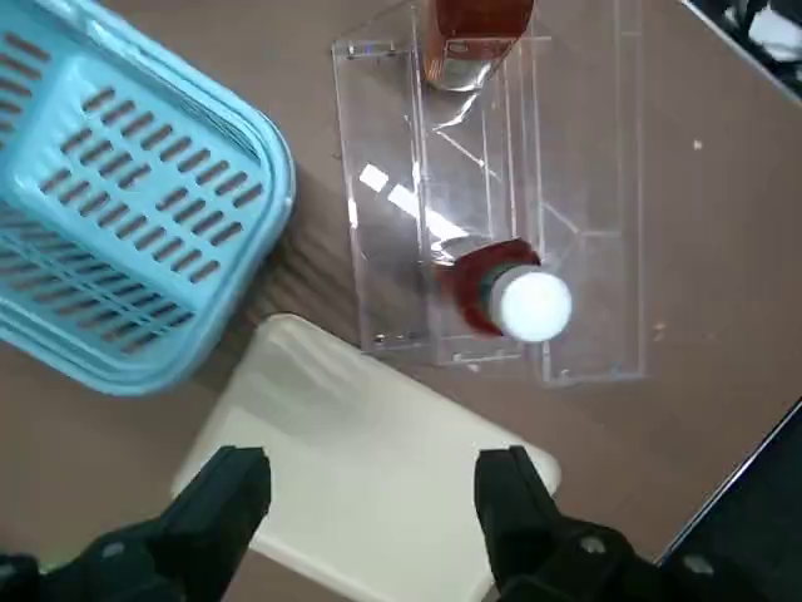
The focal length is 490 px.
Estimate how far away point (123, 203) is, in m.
0.501
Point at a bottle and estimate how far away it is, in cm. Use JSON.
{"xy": [471, 34], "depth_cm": 29.9}
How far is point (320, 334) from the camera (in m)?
0.527
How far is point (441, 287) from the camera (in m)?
0.523
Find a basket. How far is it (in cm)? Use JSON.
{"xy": [148, 184], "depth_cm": 49.9}
